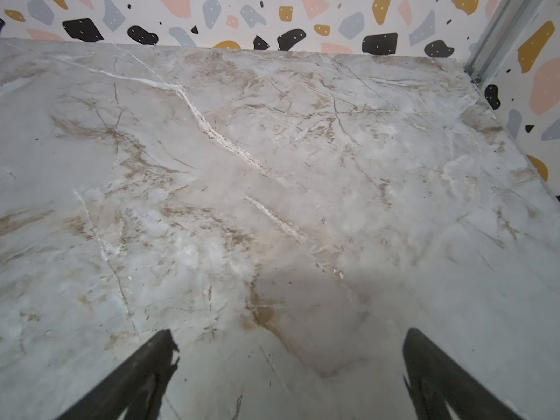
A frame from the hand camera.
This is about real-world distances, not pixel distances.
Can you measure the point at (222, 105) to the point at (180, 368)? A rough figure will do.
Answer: It comes to 10 inches.
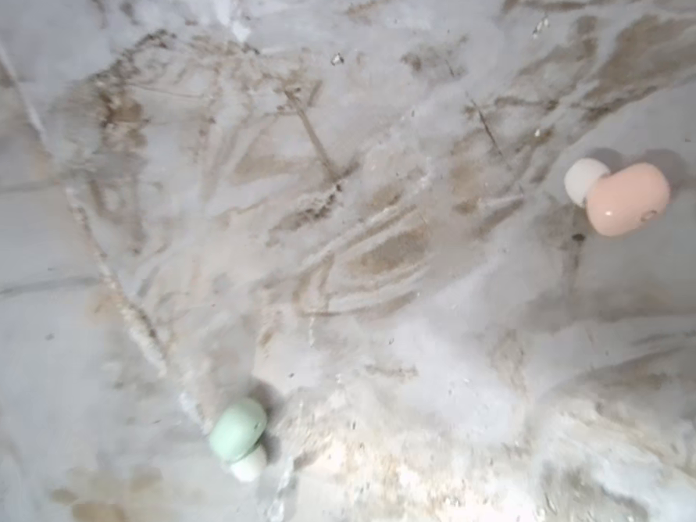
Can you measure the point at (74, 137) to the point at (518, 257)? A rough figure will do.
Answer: It comes to 7 inches.
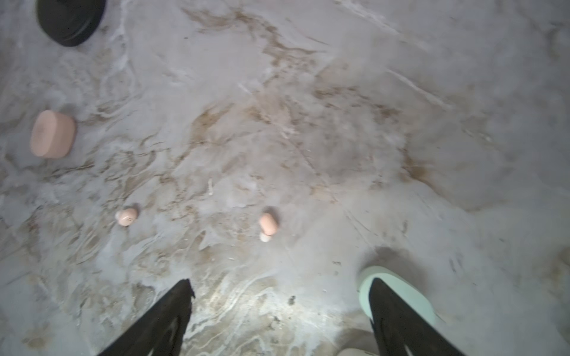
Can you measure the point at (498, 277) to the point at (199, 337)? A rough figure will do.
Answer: It comes to 12 inches.
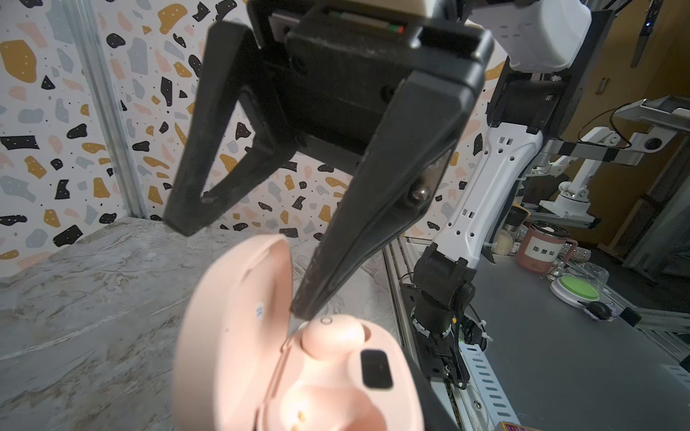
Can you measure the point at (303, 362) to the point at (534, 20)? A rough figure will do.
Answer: It comes to 12 inches.
